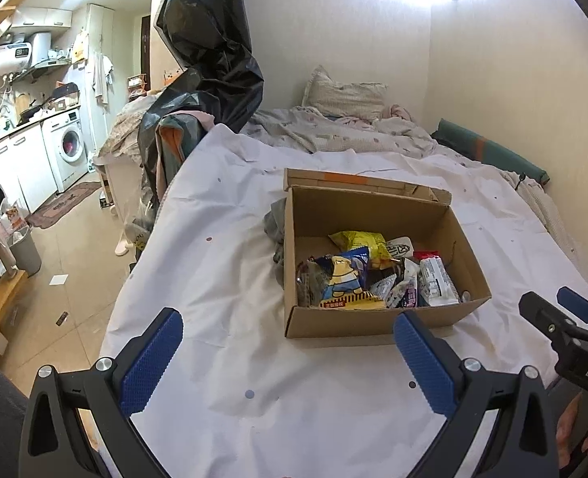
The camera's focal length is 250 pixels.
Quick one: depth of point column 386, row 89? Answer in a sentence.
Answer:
The distance from the camera to point column 386, row 89 is 56.4 in.
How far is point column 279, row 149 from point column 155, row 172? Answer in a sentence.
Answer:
A string stretched from point column 279, row 149 to point column 155, row 172 would measure 17.8 in.
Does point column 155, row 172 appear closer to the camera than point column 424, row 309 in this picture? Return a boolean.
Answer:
false
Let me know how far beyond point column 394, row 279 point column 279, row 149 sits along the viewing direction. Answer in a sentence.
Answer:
The distance from the camera to point column 279, row 149 exceeds that to point column 394, row 279 by 21.2 in.
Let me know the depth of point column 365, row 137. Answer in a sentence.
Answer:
Measured from the camera, point column 365, row 137 is 37.2 in away.
